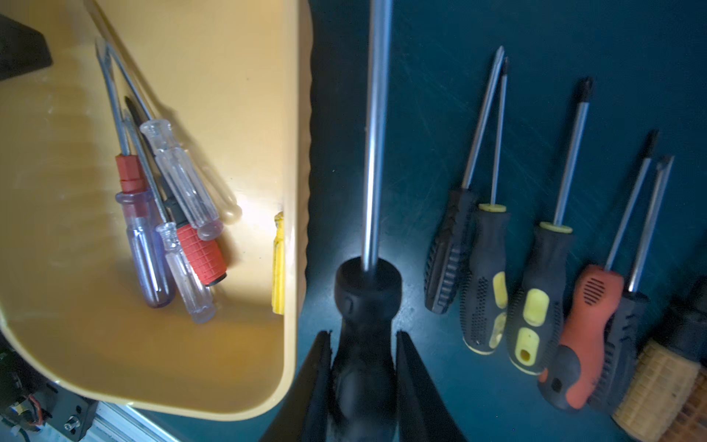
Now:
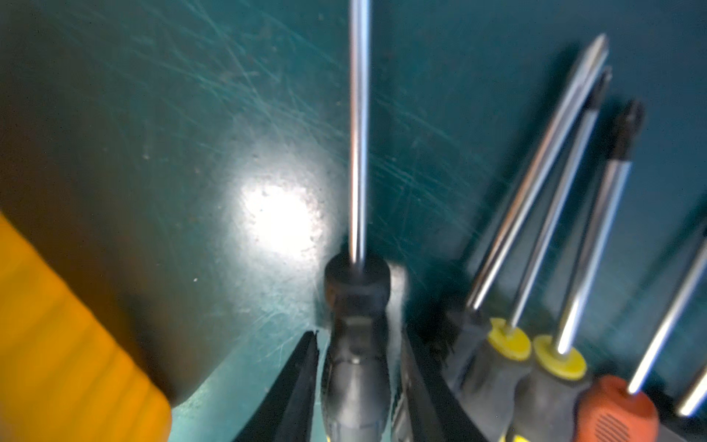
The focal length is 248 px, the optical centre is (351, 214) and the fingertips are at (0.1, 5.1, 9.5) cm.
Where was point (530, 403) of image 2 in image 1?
[539, 256]
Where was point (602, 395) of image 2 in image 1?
[589, 270]
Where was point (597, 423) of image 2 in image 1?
[585, 286]
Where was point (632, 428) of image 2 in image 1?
[606, 282]
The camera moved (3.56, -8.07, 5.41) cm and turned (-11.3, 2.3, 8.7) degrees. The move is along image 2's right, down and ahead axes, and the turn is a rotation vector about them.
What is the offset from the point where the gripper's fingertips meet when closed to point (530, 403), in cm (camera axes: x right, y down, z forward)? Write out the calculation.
Same point in image 1: (539, 256)
Lens distortion: small
Without the rotation = (539, 256) rotated by (11.3, -2.3, -8.7) degrees = (524, 179)
Parallax in y = 179 − 403 = -224 px
Pixels from centre = 179 − 214 = -35 px
Depth = (focal length × move down − pixels from centre × move ahead) ÷ parallax = (248 × (-8.07) − (-35) × 5.41) ÷ (-224) = (-2001.36 − (-189.35)) ÷ (-224) = -1812.01 ÷ (-224) = 8.1 cm
Right of the camera ≈ 5.8 cm
Down from the camera ≈ 5.8 cm
Offset = (right, down, depth) − fingertips = (5.8, 5.8, 8.1) − (0.1, 5.1, 9.5) = (5.7, 0.7, -1.4) cm
Would closing now pinch that exact spot? no
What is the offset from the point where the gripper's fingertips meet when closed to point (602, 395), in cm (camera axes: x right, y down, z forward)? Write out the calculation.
Same point in image 1: (589, 270)
Lens distortion: small
Without the rotation = (589, 270) rotated by (11.3, -2.3, -8.7) degrees = (570, 185)
Parallax in y = 185 − 395 = -210 px
Pixels from centre = 185 − 214 = -29 px
Depth = (focal length × move down − pixels from centre × move ahead) ÷ parallax = (248 × (-8.07) − (-29) × 5.41) ÷ (-210) = (-2001.36 − (-156.89)) ÷ (-210) = -1844.47 ÷ (-210) = 8.8 cm
Right of the camera ≈ 8.9 cm
Down from the camera ≈ 6.0 cm
Offset = (right, down, depth) − fingertips = (8.9, 6.0, 8.8) − (0.1, 5.1, 9.5) = (8.8, 0.9, -0.7) cm
Would closing now pinch that exact spot? no
